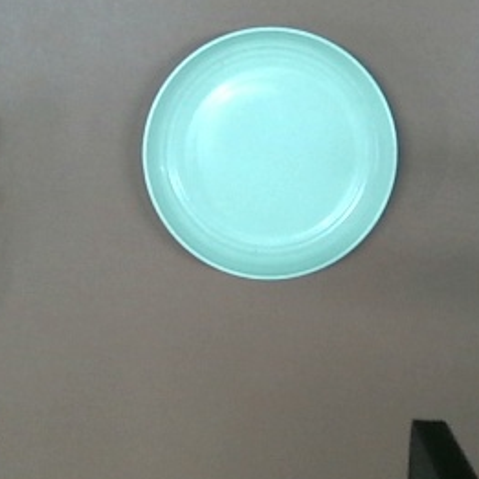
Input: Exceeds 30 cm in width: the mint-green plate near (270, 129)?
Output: no
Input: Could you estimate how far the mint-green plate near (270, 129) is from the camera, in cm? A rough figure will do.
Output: 57 cm
